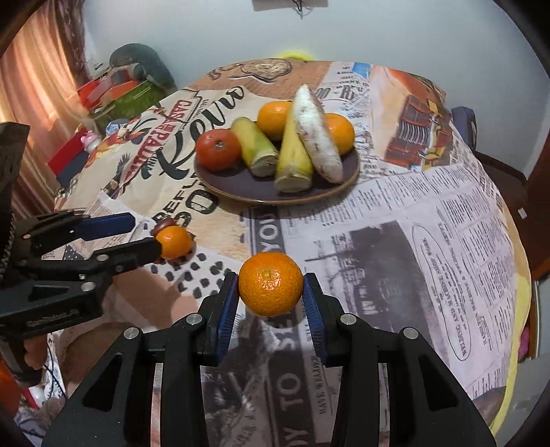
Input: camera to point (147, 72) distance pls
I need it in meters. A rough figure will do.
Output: 1.01 m or so.
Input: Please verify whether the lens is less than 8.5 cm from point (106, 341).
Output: no
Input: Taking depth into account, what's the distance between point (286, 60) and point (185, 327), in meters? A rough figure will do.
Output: Looks like 0.64 m.
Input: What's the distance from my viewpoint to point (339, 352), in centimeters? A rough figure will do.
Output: I'd say 6 cm.
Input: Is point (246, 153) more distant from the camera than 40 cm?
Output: no
